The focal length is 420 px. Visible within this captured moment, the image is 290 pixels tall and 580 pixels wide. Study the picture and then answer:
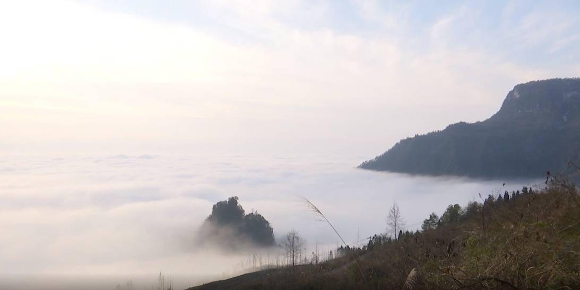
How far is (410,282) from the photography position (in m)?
3.54

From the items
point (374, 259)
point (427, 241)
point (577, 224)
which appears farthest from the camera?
point (374, 259)

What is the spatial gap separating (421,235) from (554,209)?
12967 millimetres

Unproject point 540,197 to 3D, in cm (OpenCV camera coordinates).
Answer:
(344, 73, 579)

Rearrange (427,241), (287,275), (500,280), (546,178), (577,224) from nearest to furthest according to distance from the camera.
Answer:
(500,280)
(577,224)
(546,178)
(427,241)
(287,275)

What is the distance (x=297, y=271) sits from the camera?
21.6 m

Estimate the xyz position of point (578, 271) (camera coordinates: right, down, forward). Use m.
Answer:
(2.27, 0.99, 3.32)

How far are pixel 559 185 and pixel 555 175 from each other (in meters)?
0.23

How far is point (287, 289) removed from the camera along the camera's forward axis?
1271 cm

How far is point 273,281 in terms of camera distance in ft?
55.2

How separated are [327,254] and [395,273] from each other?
65542 mm

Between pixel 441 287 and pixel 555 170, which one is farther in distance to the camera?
pixel 555 170

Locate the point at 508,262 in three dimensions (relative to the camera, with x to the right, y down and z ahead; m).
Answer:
(1.72, 0.93, 3.33)

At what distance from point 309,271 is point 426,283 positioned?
1529cm

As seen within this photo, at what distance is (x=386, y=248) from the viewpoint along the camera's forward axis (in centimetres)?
2302

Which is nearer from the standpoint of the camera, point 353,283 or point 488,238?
point 488,238

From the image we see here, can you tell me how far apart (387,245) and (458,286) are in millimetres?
26918

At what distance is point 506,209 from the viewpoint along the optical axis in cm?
637

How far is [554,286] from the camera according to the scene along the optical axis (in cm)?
328

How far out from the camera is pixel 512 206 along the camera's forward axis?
7.75 metres

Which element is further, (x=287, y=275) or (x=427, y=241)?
(x=287, y=275)

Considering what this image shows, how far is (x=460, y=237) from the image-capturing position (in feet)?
17.5

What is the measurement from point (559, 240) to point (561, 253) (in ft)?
0.44
